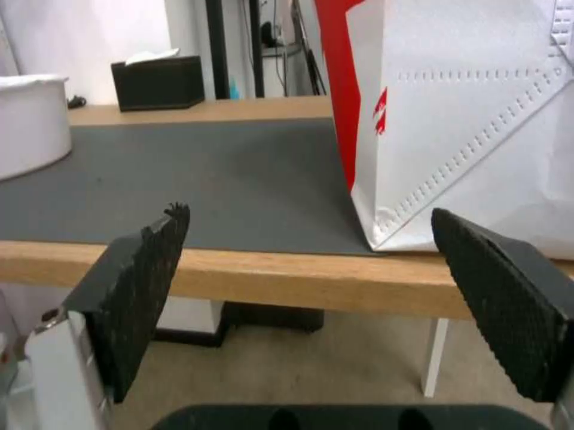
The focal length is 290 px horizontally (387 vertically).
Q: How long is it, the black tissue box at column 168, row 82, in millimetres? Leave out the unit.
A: 229
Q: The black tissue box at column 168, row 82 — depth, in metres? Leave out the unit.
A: 0.750
